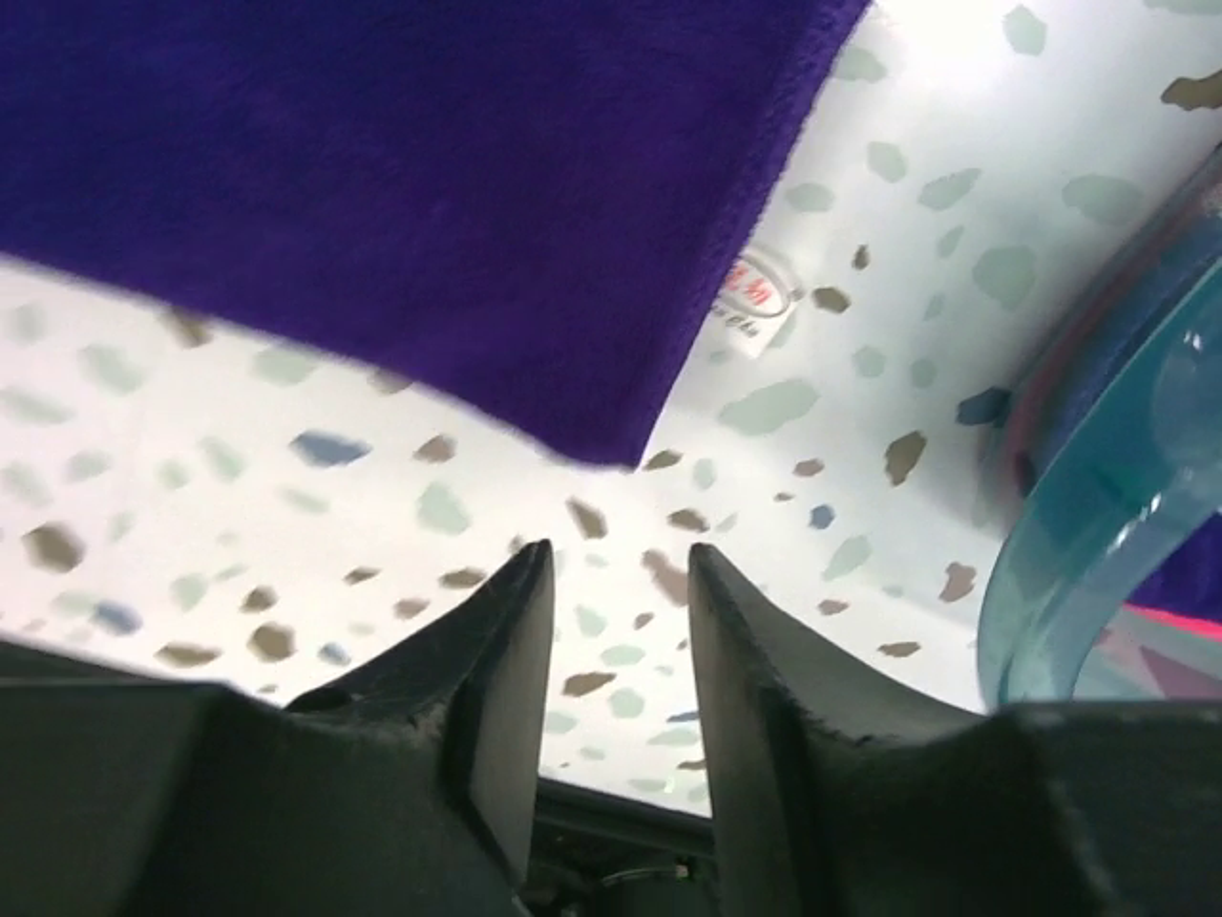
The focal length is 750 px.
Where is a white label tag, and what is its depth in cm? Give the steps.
Pixel: (753, 306)
Endpoints: (726, 333), (772, 279)
Span in pixels = √((772 − 726)² + (333 − 279)²) = 71 px
Physical span ≈ 1.8 cm
Depth = focal length × physical span ÷ span in pixels = 750 × 1.8 ÷ 71 = 19.0 cm
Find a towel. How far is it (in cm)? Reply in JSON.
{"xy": [493, 201], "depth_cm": 16.0}
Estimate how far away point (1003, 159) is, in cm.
17.3
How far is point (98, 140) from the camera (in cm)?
14.9
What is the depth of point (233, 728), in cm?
3.7
